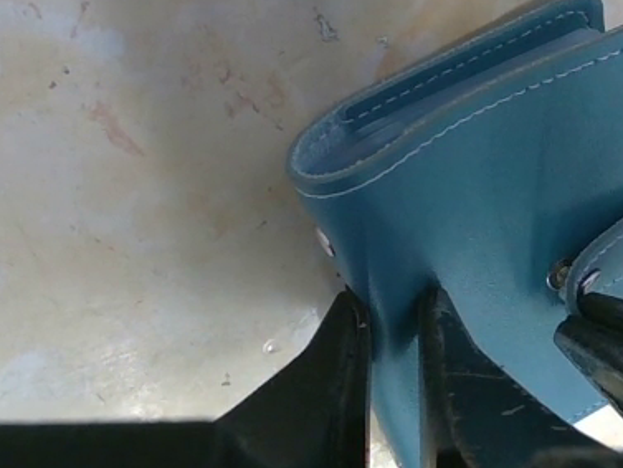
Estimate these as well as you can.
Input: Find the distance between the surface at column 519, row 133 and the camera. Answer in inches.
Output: Maybe 5.1 inches.
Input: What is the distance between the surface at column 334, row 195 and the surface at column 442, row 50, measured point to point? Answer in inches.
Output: The distance is about 1.5 inches.
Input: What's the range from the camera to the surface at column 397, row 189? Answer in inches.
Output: Approximately 4.8 inches.
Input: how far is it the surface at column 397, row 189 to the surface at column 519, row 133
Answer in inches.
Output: That's roughly 1.0 inches.
